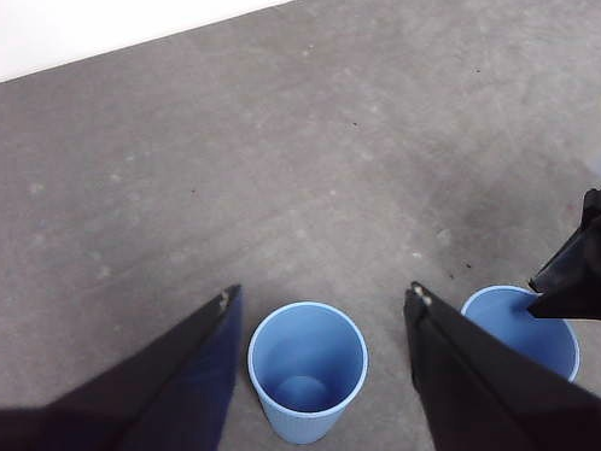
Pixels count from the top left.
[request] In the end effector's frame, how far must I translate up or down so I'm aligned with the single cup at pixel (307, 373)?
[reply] Move 24.6 cm down.
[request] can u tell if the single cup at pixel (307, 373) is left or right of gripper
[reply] Going by the photo, left.
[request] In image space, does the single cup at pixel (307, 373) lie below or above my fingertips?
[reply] The single cup at pixel (307, 373) appears below the fingertips in the picture.
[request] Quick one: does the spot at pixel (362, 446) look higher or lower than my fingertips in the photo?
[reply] The spot at pixel (362, 446) is lower in the photo.
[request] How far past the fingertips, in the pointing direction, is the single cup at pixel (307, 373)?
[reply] 27.9 cm more.
